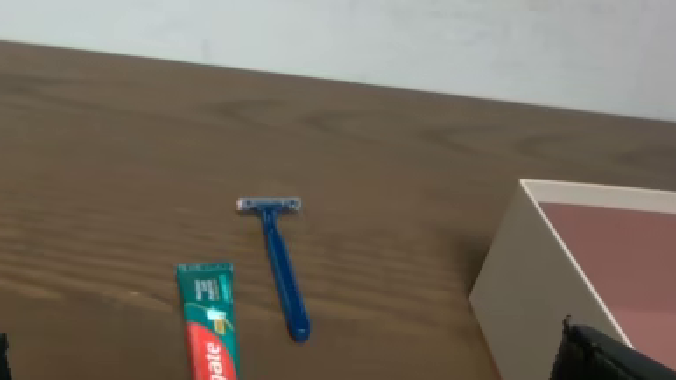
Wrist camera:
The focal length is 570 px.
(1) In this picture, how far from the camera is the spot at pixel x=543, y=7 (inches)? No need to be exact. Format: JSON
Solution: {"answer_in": 24}
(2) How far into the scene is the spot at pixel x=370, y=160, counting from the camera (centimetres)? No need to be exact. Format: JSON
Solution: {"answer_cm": 49}
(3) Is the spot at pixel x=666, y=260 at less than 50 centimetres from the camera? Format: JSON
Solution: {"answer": true}
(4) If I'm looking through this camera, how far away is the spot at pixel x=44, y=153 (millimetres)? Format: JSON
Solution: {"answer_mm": 413}
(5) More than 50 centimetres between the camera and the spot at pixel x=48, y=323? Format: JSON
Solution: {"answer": false}
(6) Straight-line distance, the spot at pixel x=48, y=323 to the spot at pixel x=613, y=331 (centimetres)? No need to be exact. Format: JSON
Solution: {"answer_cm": 26}
